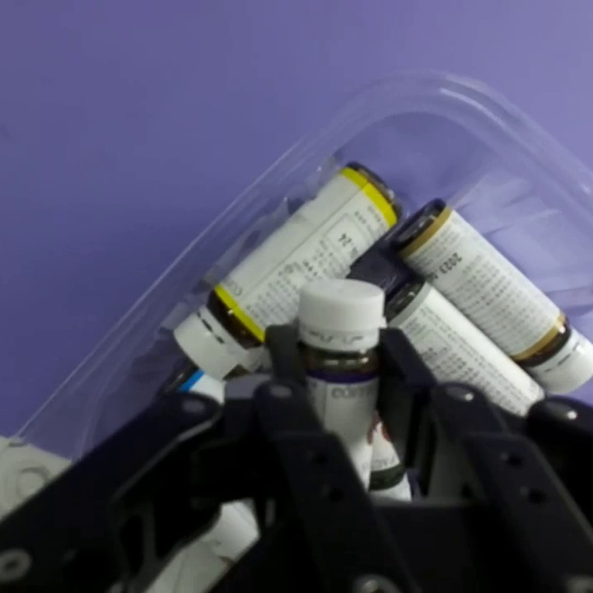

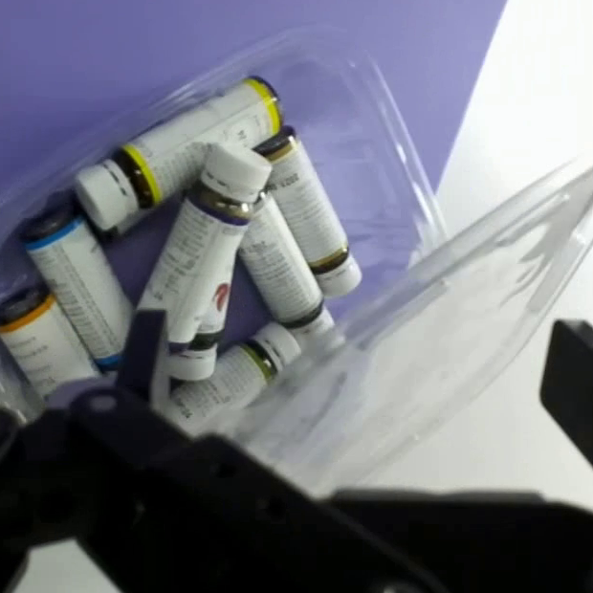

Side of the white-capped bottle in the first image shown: right.
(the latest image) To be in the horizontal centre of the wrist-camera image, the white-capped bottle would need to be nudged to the right.
